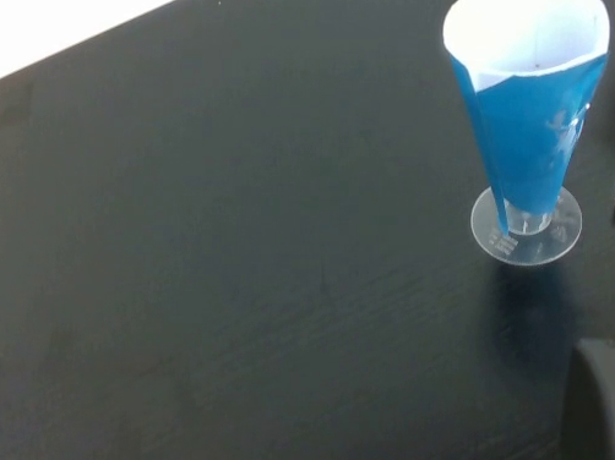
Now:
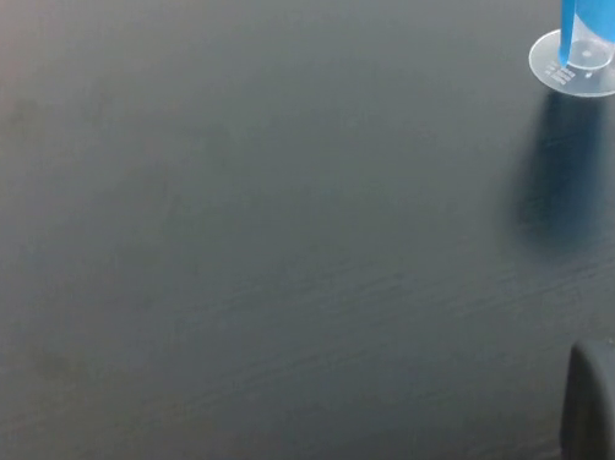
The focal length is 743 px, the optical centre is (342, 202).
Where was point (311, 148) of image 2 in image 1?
[270, 375]
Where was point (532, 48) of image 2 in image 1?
[472, 212]
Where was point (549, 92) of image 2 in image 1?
[497, 264]
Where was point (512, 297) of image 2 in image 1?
out of view
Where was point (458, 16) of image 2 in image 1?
[396, 178]
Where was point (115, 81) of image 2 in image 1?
[68, 319]
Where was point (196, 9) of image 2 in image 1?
[137, 210]
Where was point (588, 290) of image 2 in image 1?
out of view
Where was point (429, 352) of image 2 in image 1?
out of view
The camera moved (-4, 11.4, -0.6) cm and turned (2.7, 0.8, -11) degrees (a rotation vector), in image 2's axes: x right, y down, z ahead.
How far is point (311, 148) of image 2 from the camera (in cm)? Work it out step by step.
Match in image 1: (270, 375)
Lens distortion: small
Corrected for the turn = (270, 375) rotated by (-2.7, -0.8, 11) degrees = (223, 394)
Shift in y = 394 - 148 = 246 px
Pixels from centre = 394 - 202 = 192 px
Depth = (focal length · move down - pixels from centre · move ahead) / shift = (743 · 11.4 - 192 · (-0.6)) / 246 = (8470.2 - (-115.2)) / 246 = 8585.4 / 246 = 34.9 cm
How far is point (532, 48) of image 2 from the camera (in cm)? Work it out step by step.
Match in image 1: (472, 212)
Lens distortion: small
Corrected for the turn = (472, 212) rotated by (-2.7, -0.8, 11) degrees = (454, 270)
Shift in y = 270 - 48 = 222 px
Pixels from centre = 270 - 202 = 68 px
Depth = (focal length · move down - pixels from centre · move ahead) / shift = (743 · 11.4 - 68 · (-0.6)) / 222 = (8470.2 - (-40.8)) / 222 = 8511 / 222 = 38.3 cm
